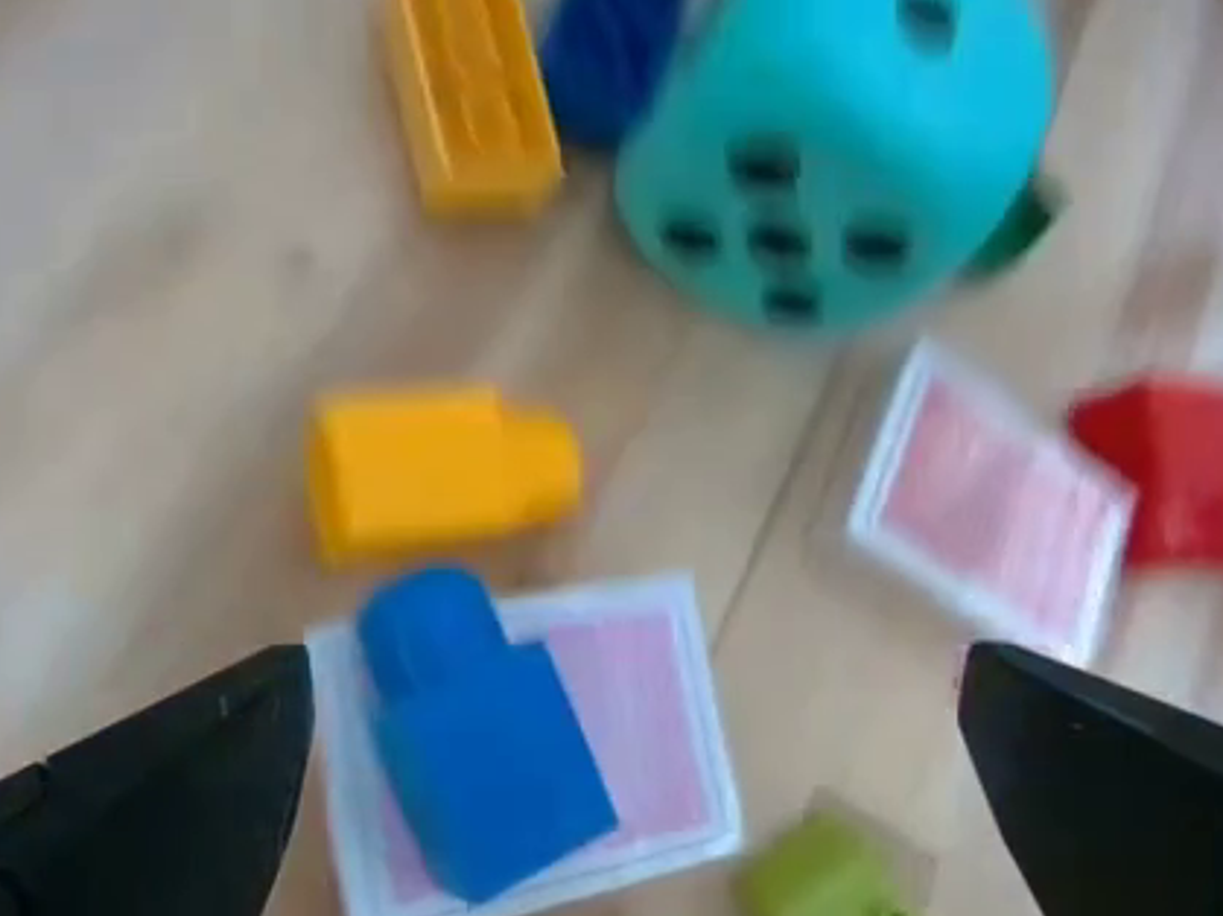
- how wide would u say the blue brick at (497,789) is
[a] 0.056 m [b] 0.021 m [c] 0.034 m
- c
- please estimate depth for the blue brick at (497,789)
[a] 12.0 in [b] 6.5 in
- b
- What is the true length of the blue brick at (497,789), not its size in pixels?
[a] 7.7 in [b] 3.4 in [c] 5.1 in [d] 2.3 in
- d
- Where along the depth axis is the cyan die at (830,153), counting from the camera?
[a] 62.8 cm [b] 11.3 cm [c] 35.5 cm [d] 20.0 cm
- d
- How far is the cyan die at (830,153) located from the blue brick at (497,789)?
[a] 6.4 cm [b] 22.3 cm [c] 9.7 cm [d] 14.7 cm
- d
